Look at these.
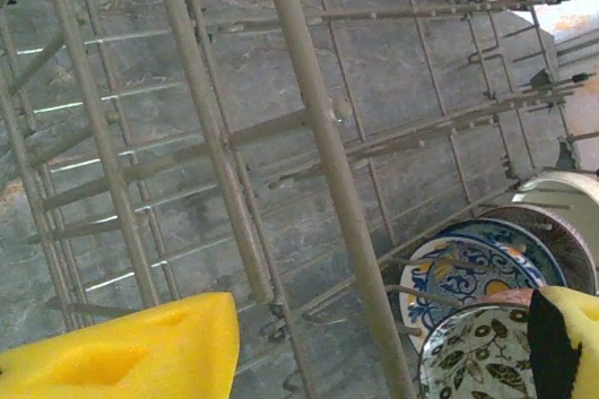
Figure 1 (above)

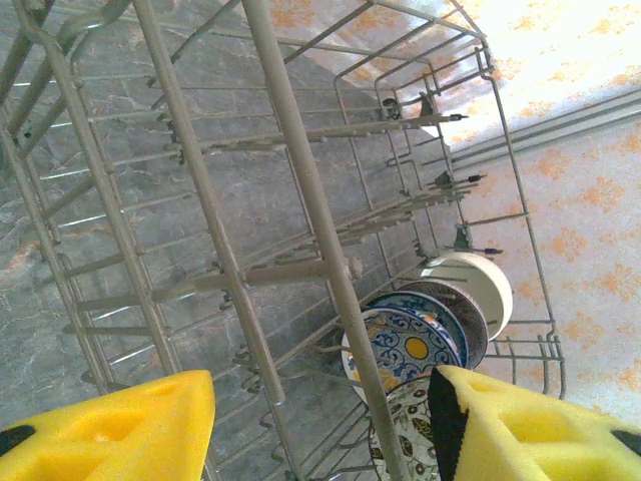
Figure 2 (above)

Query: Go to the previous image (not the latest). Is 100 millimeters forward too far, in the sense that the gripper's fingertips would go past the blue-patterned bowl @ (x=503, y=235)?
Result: Nope
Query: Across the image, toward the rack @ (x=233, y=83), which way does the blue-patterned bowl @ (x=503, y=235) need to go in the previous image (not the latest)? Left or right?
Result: Left
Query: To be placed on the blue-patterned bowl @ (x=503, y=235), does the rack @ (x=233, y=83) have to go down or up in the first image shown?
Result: Down
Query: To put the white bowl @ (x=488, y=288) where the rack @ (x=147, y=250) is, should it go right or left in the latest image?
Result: Left
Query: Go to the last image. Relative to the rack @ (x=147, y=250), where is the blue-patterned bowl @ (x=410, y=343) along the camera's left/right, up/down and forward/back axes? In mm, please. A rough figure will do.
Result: Right: 222 millimeters, down: 94 millimeters, forward: 92 millimeters
